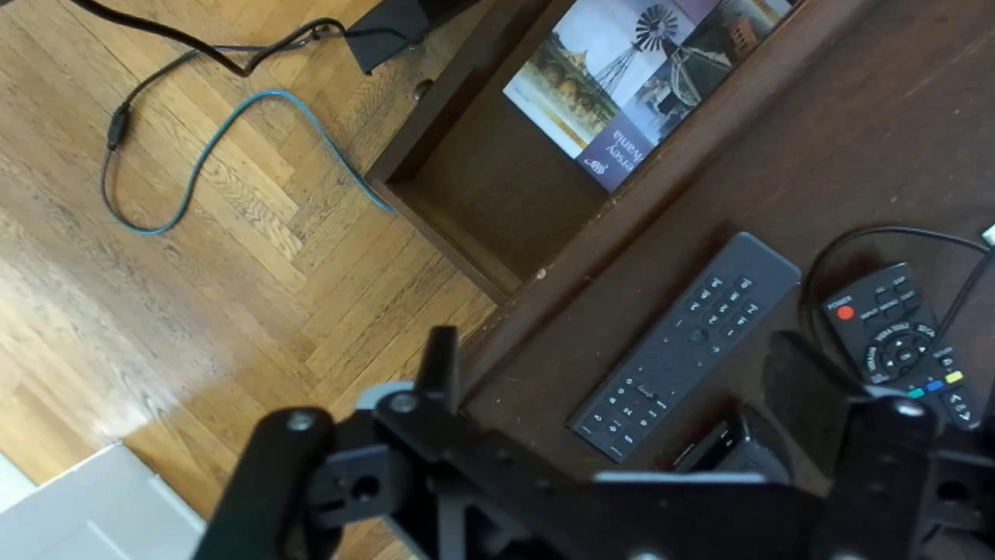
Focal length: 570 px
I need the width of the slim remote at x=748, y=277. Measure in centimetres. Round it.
4 centimetres.
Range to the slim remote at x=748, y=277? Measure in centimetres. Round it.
34 centimetres.
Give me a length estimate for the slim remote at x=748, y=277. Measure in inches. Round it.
7 inches.
